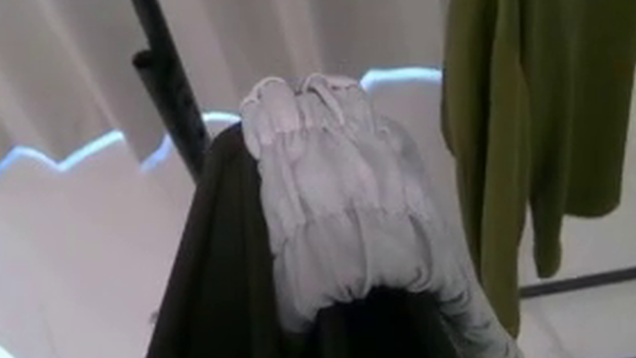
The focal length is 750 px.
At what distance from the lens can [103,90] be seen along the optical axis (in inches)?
54.55

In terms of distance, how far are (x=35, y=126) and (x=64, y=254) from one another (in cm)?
28.5

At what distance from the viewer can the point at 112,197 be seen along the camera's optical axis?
1.49m

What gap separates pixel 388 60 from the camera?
5.018 ft

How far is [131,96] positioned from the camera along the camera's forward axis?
143.1 centimetres

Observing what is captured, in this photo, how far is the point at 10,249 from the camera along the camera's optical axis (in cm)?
144.8

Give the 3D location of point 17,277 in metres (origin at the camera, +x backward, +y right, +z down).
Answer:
(-1.411, -0.599, 0.197)

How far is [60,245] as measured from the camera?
1.44 metres

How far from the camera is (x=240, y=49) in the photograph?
1.43 metres

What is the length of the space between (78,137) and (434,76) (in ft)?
2.47

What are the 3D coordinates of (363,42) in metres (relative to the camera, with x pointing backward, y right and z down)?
(-1.473, 0.085, -0.269)

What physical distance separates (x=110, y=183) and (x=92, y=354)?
1.235ft

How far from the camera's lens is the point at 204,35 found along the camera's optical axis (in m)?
1.38

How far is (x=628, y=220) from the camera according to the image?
4.266 feet

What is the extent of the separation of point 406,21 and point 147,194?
0.61m

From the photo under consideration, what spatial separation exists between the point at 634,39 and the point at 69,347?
1060mm

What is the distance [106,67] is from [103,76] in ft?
0.07

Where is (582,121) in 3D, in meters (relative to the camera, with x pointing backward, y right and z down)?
(-0.680, 0.226, -0.050)
